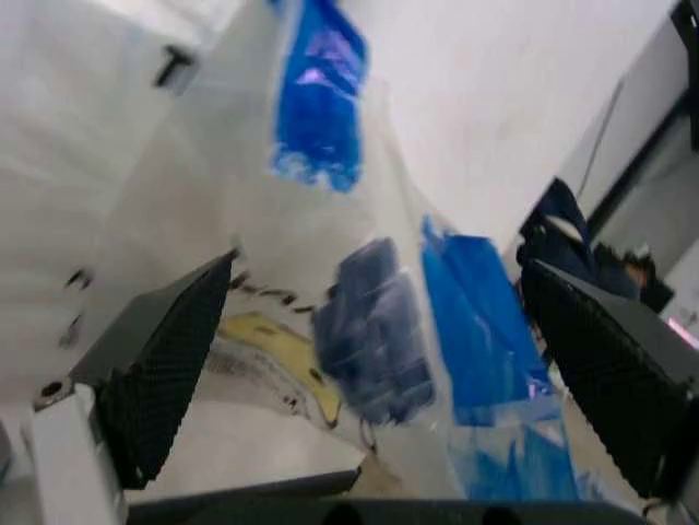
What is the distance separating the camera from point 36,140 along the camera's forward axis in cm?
22.0

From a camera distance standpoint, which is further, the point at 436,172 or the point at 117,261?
the point at 436,172

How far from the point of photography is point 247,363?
1.382ft

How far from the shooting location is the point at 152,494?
0.483m

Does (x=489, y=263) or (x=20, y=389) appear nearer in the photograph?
(x=489, y=263)

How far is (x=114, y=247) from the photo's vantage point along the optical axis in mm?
275

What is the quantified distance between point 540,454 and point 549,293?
7.6 centimetres

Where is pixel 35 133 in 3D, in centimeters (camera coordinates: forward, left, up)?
(21.8, 19.3, 6.1)

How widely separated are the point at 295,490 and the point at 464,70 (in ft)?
2.033

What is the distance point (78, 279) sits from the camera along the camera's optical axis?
274 millimetres

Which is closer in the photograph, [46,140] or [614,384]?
[614,384]

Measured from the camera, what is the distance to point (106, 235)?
26.7 centimetres

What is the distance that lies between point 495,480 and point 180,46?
26.7 cm

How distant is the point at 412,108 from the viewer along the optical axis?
389 mm

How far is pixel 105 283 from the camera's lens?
0.287 metres

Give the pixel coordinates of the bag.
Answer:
[328,219]

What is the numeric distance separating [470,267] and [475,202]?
0.373 metres

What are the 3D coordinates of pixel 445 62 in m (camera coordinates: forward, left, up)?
(0.379, -0.106, 0.163)
